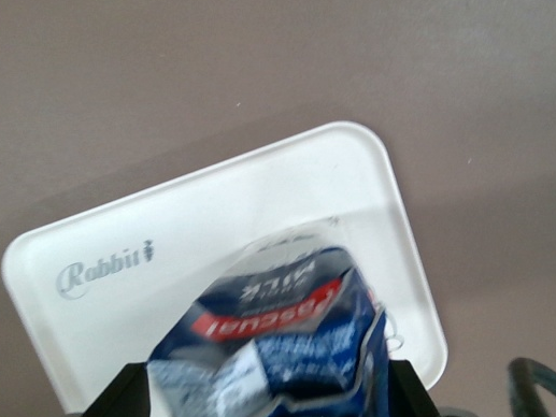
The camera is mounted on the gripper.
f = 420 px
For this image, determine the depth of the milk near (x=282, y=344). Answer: 0.117 m
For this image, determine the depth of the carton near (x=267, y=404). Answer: 0.116 m
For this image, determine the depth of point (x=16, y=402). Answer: 0.353 m
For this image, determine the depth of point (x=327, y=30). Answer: 0.294 m
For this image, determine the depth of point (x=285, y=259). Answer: 0.214 m
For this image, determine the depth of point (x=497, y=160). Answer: 0.297 m
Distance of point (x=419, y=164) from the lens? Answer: 0.302 m
